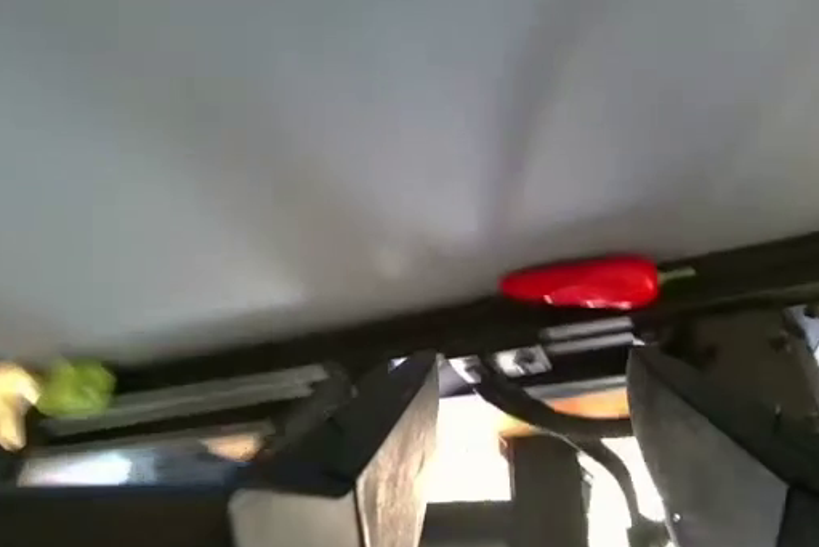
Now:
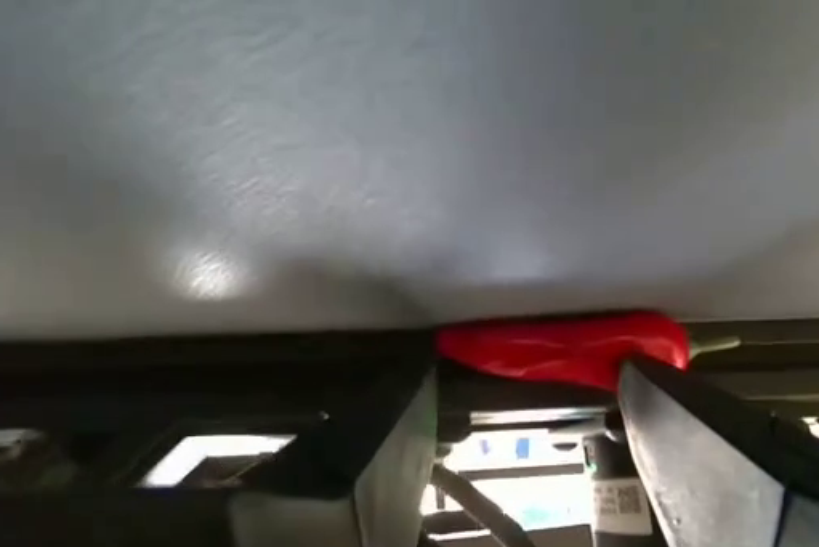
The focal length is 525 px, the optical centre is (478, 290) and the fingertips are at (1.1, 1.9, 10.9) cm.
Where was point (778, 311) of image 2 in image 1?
[741, 237]
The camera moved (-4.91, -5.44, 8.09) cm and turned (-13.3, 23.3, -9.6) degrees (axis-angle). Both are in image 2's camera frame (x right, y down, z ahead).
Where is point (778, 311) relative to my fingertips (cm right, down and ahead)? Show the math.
Same point in image 1: (741, 237)
Lens distortion: small
With the camera's turn undone = (741, 237) rotated by (13.3, -23.3, 9.6) degrees = (528, 146)
Disparity in x = 528 − 778 = -250 px
Pixels from centre = 528 − 478 = 50 px
Depth = (focal length × move right − pixels from centre × move ahead) / disparity = (525 × (-4.91) − 50 × 8.09) / (-250) = (-2577.75 − 404.5) / (-250) = -2982.25 / (-250) = 11.9 cm
Right of the camera = (x − centre x) × depth / focal length = (778 − 478) × 11.9 / 525 = 6.8 cm
Down from the camera = (y − centre y) × depth / focal length = (311 − 290) × 11.9 / 525 = 0.5 cm
From the fingertips = (right, down, depth) − fingertips = (6.8, 0.5, 11.9) − (1.1, 1.9, 10.9) = (5.7, -1.4, 1.0) cm
Between the fingers? no
